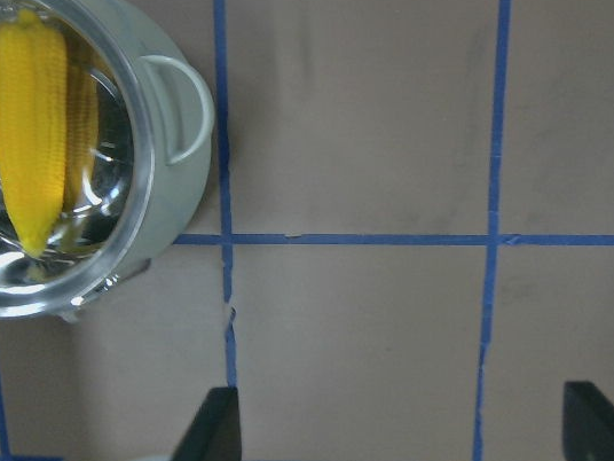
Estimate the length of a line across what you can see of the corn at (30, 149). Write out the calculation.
True size ≈ 18.2 cm
Endpoints: (30, 10), (30, 255)
Size in pixels = 255 − 10 = 245 px
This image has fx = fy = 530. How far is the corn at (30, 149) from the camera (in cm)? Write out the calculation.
Depth = focal length × true size / size in pixels = 530 × 18.2 / 245 = 39.4 cm
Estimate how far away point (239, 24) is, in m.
0.449
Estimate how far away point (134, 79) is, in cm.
33.0
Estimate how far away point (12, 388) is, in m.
0.523
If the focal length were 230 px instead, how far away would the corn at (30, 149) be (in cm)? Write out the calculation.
Depth = focal length × true size / size in pixels = 230 × 18.2 / 245 = 17.1 cm
